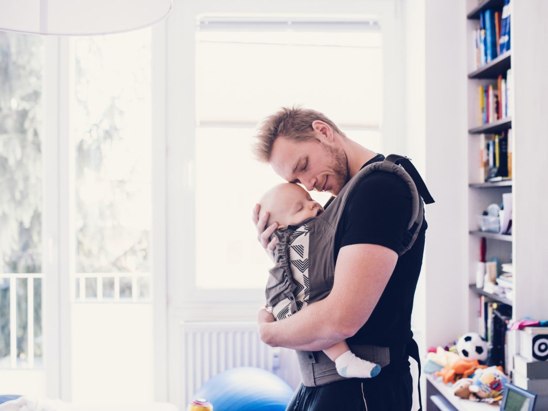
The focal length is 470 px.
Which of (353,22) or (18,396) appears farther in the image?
(353,22)

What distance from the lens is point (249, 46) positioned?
2839 millimetres

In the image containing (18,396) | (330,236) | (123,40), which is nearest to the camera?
(330,236)

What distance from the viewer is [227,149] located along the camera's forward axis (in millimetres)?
2849

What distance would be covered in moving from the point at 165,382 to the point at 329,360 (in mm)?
2062

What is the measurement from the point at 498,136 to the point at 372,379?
5.67 feet

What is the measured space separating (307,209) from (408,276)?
33cm

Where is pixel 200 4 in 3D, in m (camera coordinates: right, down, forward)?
(-0.44, -1.21, 2.81)

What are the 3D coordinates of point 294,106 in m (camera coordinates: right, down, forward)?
(0.05, -0.25, 1.17)

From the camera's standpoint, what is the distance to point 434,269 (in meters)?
2.50

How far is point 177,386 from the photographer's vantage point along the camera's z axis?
2.74 meters

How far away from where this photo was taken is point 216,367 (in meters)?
2.68

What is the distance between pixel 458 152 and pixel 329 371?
184cm

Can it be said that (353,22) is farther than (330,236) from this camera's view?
Yes

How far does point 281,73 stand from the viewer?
2.85m

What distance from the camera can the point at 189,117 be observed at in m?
2.80

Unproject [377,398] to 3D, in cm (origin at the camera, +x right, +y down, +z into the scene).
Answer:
(22, 41, 98)

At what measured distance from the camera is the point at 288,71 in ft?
9.34

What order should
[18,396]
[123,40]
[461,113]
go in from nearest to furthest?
1. [18,396]
2. [461,113]
3. [123,40]

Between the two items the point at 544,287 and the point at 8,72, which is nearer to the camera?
the point at 544,287

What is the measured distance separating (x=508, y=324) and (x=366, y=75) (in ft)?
5.32

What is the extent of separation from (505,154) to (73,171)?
7.99 feet

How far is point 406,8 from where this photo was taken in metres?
2.81
